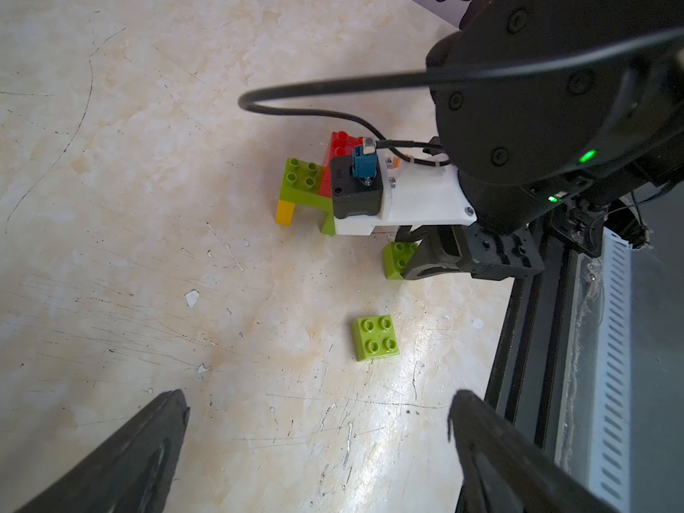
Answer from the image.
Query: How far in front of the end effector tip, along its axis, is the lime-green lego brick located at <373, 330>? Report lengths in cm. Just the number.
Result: 12.3
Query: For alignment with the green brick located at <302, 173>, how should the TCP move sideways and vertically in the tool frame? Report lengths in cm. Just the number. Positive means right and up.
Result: [-0.9, +2.8]
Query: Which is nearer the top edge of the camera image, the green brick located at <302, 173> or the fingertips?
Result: the green brick located at <302, 173>
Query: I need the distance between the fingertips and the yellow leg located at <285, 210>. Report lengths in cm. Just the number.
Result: 19.9
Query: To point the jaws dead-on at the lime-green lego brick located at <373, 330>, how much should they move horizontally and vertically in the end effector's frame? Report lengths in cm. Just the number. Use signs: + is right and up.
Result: [+5.2, -8.0]
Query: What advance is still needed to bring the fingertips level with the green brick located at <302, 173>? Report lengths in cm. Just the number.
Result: 18.8
